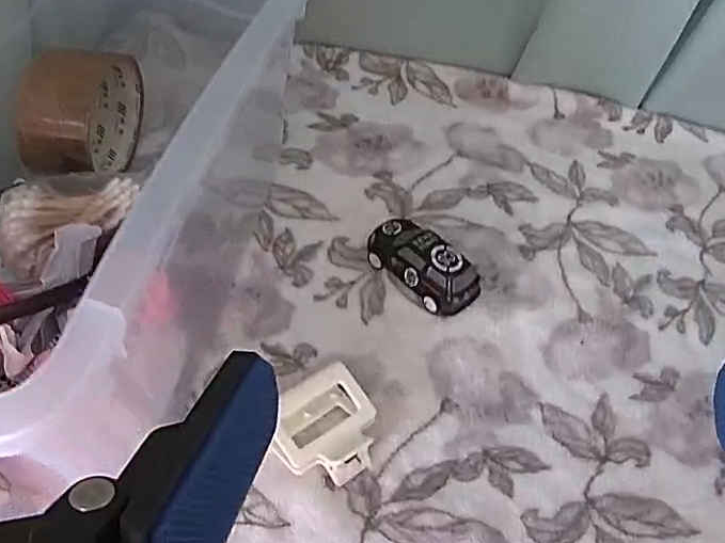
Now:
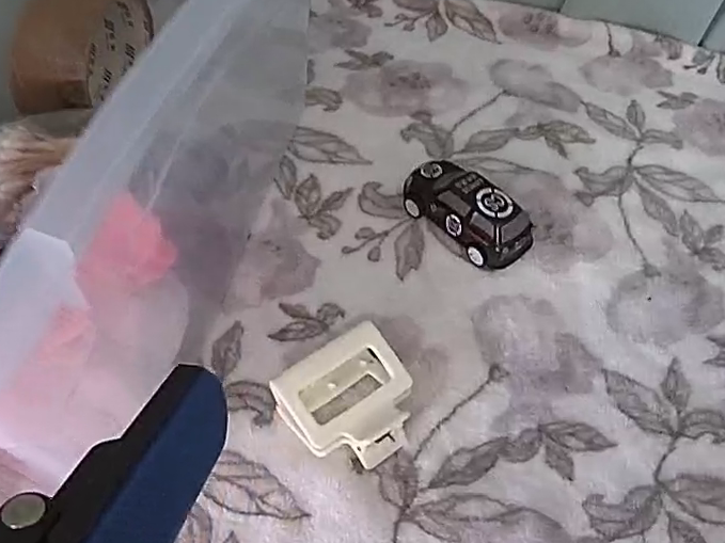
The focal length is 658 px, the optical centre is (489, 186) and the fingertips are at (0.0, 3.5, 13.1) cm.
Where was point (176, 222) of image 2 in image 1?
[177, 273]
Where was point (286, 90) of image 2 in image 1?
[262, 148]
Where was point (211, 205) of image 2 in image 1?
[201, 256]
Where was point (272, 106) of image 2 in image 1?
[252, 164]
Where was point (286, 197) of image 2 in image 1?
[265, 249]
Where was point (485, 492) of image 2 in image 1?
[437, 506]
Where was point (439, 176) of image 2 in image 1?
[398, 234]
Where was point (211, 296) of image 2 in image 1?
[202, 338]
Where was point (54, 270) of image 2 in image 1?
[110, 330]
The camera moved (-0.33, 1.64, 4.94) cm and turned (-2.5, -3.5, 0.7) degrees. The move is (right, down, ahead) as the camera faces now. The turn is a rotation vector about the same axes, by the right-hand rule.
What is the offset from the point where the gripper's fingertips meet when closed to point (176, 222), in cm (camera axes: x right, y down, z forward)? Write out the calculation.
Same point in image 1: (177, 273)
Lens distortion: too large to triangulate
Estimated depth ≈ 22.5 cm
Right of the camera ≈ -11.6 cm
Down from the camera ≈ 1.3 cm
Offset = (right, down, depth) − fingertips = (-11.6, 1.3, 22.5) − (0.0, 3.5, 13.1) = (-11.6, -2.2, 9.4) cm
Is that point where the fingertips would close? no
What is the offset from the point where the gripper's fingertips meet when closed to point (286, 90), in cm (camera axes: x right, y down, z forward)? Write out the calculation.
Same point in image 1: (262, 148)
Lens distortion: too large to triangulate
Estimated depth ≈ 33.4 cm
Right of the camera ≈ -10.7 cm
Down from the camera ≈ -5.1 cm
Offset = (right, down, depth) − fingertips = (-10.7, -5.1, 33.4) − (0.0, 3.5, 13.1) = (-10.7, -8.6, 20.3) cm
Is that point where the fingertips would close? no
